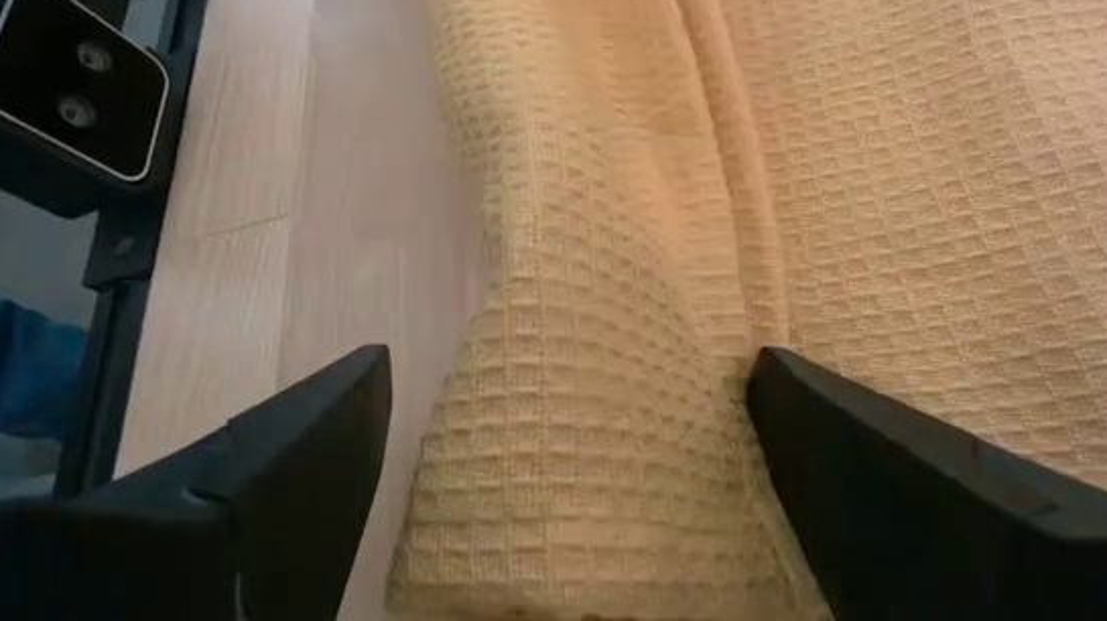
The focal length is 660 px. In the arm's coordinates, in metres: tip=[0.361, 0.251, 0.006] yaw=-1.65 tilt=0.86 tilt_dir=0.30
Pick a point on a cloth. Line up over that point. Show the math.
Cloth: at (807, 94)
Spot straight below the gripper: (581, 371)
Offset right in the image ≈ 0.044 m
Offset up in the image ≈ 0.055 m
Image right, in the arm's axes = (cos(yaw), sin(yaw)) = (cos(-1.65), sin(-1.65)) = (-0.079, -0.997)
Image up, in the arm's axes = (-sin(yaw), cos(yaw)) = (0.997, -0.079)
Move = offset right * image right + offset up * image up = 0.044 * (-0.079, -0.997) + 0.055 * (0.997, -0.079) = (0.051, -0.048) m
Target = tip + move = (0.361, 0.251) + (0.051, -0.048) = (0.412, 0.203) m
Length of the move = sqrt(0.051^2 + (-0.048)^2) = 0.070 m
Lined up to begin with (within 0.02 m)? 0.070 >= 0.02, so no
